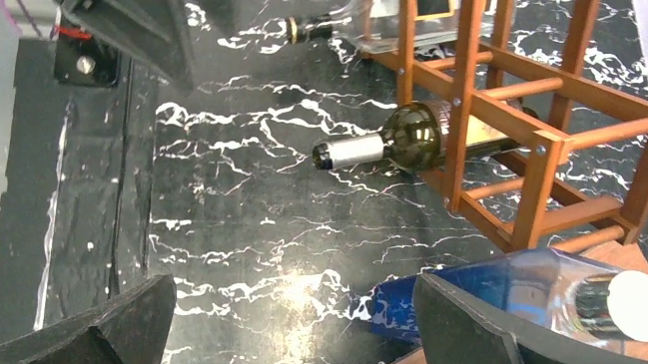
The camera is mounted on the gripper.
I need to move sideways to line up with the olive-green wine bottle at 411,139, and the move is 4.8 inches right.
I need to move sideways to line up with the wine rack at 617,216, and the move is 11.7 inches right.
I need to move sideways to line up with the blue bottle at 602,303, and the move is 5.8 inches right.
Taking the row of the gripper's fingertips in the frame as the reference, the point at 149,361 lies below it.
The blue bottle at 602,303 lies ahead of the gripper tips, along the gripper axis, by 0.8 inches.
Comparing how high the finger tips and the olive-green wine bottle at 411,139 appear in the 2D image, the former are lower.
